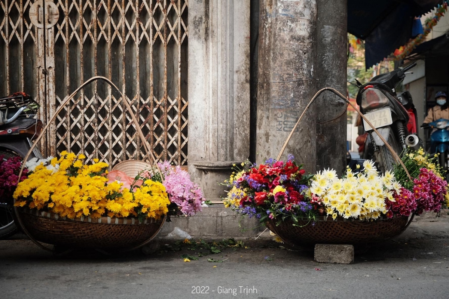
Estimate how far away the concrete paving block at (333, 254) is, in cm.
428.1
